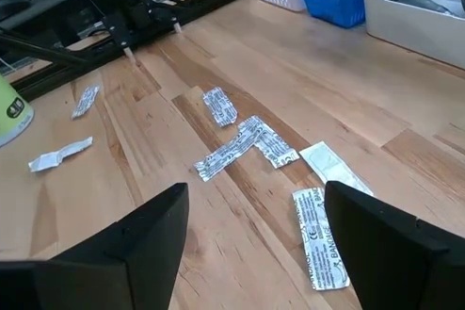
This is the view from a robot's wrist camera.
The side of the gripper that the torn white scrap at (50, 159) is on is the left.
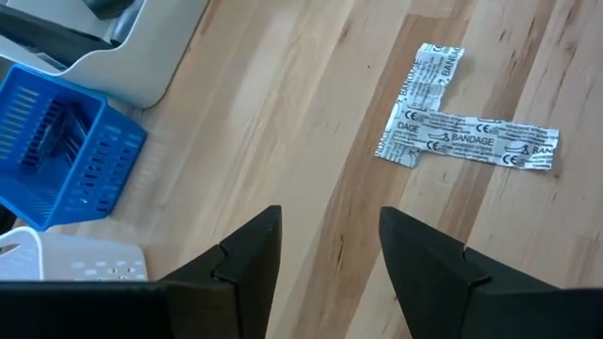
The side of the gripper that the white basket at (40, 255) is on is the left.
